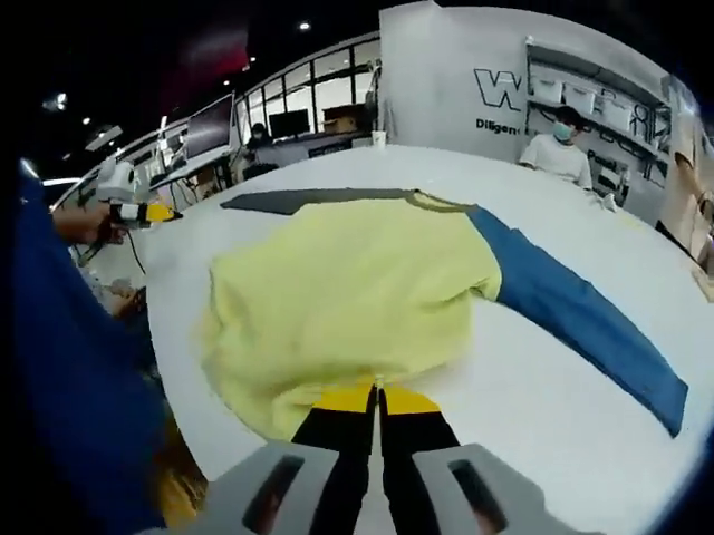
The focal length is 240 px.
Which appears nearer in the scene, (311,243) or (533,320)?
(533,320)

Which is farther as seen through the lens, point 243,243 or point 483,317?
point 243,243

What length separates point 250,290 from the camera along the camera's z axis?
21.1cm

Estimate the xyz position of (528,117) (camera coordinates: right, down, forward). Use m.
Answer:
(1.616, -1.672, 1.588)

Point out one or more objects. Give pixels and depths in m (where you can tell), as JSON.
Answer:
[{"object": "paper cup", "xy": [379, 138], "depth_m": 1.009}, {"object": "masked person", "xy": [555, 156], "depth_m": 1.034}, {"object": "blue sleeve", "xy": [580, 323]}, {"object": "dark grey sleeve", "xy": [301, 201]}, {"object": "white table", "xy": [536, 390], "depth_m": 0.129}]

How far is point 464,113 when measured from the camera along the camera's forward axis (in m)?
2.029

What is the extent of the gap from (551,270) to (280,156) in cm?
290.0

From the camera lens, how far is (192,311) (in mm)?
214

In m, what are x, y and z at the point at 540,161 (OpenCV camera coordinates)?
(1.126, -0.791, 1.123)

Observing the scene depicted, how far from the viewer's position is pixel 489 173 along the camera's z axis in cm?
62.6

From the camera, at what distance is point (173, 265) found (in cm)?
30.1

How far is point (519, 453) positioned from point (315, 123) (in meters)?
5.128

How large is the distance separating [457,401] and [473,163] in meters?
0.868

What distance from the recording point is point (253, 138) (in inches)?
107.70

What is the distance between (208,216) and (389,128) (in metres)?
2.632

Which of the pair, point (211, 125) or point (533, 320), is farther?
point (211, 125)

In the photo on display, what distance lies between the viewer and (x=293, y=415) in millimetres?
129

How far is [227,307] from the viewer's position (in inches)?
7.59
